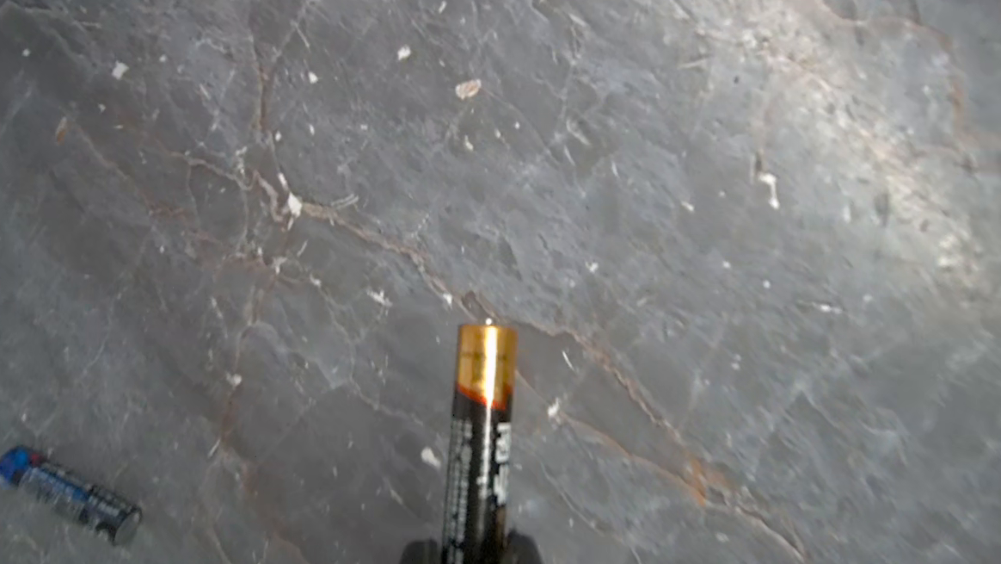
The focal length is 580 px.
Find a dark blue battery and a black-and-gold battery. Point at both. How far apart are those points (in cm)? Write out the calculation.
Dark blue battery: at (23, 468), depth ≈ 16.4 cm
Black-and-gold battery: at (476, 461), depth ≈ 9.2 cm
Offset in the image plane ≈ 13.1 cm
Depth offset = 16.4 - 9.2 = 7.2 cm
Straight-line distance = sqrt(offset in the image plane^2 + depth offset^2) = sqrt(13.1^2 + 7.2^2) = 14.9 cm
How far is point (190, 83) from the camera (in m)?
0.160
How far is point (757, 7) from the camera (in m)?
0.133
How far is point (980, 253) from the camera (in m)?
0.126
